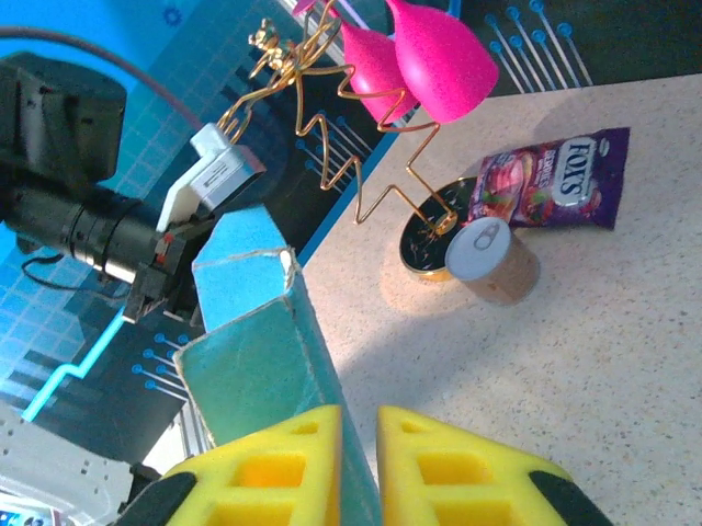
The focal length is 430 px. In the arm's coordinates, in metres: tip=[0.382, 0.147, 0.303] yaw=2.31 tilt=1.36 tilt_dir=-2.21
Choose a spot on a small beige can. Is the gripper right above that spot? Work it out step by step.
Small beige can: pixel (488, 258)
Where the gripper would land: below the picture
Offset right in the picture ≈ -0.028 m
Offset up in the picture ≈ 0.272 m
Picture right, in the arm's axes = (cos(yaw), sin(yaw)) = (cos(2.31), sin(2.31)) = (-0.674, 0.739)
Picture up, in the arm's axes = (-sin(yaw), cos(yaw)) = (-0.739, -0.674)
Move = offset right × picture right + offset up × picture up = -0.028 × (-0.674, 0.739) + 0.272 × (-0.739, -0.674) = (-0.182, -0.204) m
Target = tip + move = (0.382, 0.147) + (-0.182, -0.204) = (0.200, -0.057) m
Length of the move = √((-0.182)² + (-0.204)²) = 0.273 m
Lined up (within 0.02 m)? 0.273 ≥ 0.02, so no
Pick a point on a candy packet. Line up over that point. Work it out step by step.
Candy packet: pixel (566, 181)
Where the gripper would land: below the picture
Offset right in the picture ≈ 0.067 m
Offset up in the picture ≈ 0.338 m
Picture right, in the arm's axes = (cos(yaw), sin(yaw)) = (cos(2.31), sin(2.31)) = (-0.674, 0.739)
Picture up, in the arm's axes = (-sin(yaw), cos(yaw)) = (-0.739, -0.674)
Move = offset right × picture right + offset up × picture up = 0.067 × (-0.674, 0.739) + 0.338 × (-0.739, -0.674) = (-0.295, -0.178) m
Target = tip + move = (0.382, 0.147) + (-0.295, -0.178) = (0.087, -0.031) m
Length of the move = √((-0.295)² + (-0.178)²) = 0.345 m
Lined up already (within 0.02 m)? 0.345 ≥ 0.02, so no
